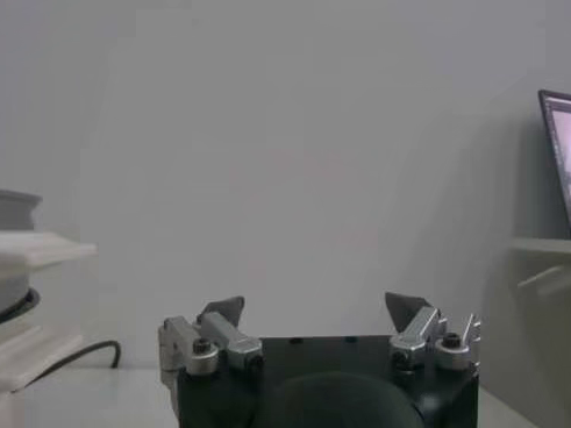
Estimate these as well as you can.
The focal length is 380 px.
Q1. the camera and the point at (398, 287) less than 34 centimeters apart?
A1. Nope.

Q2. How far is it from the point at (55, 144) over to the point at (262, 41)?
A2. 31.2 centimeters.

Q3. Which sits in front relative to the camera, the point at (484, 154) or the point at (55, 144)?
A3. The point at (55, 144).

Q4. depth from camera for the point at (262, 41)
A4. 55.0 centimeters.

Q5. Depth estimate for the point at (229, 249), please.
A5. 54.6 centimeters.

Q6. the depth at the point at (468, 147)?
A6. 59.4 centimeters.

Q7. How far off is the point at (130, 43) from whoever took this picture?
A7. 52.6 centimeters.

